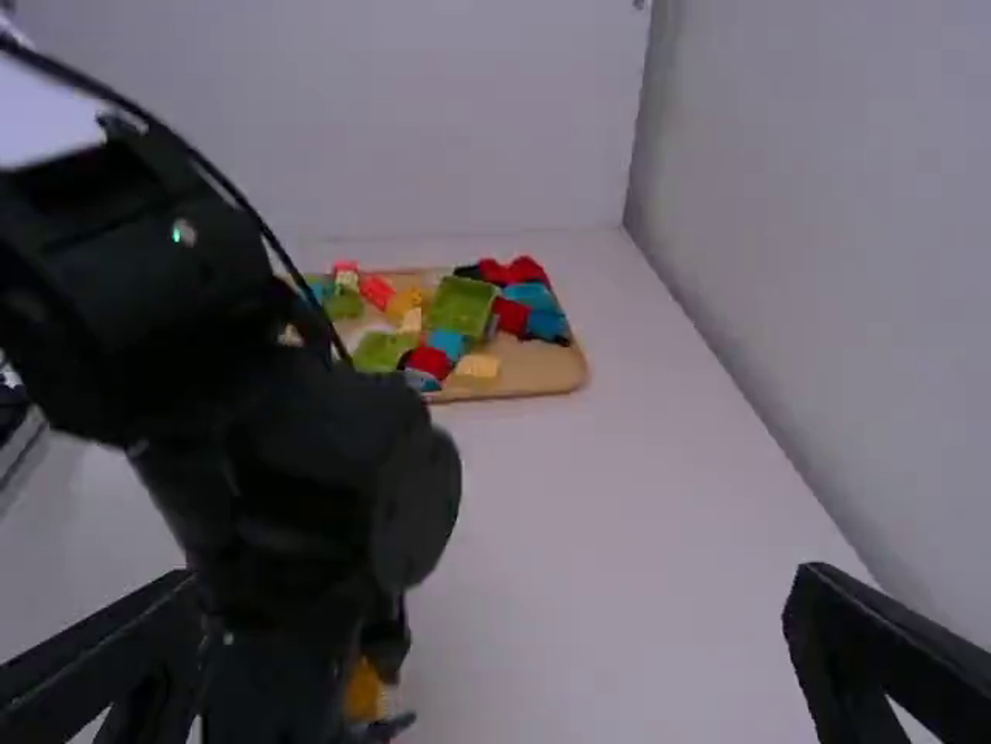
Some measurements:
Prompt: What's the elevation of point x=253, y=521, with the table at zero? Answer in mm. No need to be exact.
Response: 227 mm

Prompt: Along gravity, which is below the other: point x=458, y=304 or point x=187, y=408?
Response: Point x=458, y=304

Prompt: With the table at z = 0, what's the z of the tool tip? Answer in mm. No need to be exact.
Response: 304 mm

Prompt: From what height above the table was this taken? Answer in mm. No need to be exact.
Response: 389 mm

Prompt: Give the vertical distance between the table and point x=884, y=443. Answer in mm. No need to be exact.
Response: 70 mm

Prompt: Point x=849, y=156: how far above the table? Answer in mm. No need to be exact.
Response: 242 mm

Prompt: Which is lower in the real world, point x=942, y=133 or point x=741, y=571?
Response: Point x=741, y=571

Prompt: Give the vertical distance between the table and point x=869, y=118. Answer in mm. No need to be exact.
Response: 273 mm

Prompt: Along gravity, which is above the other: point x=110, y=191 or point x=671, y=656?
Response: Point x=110, y=191

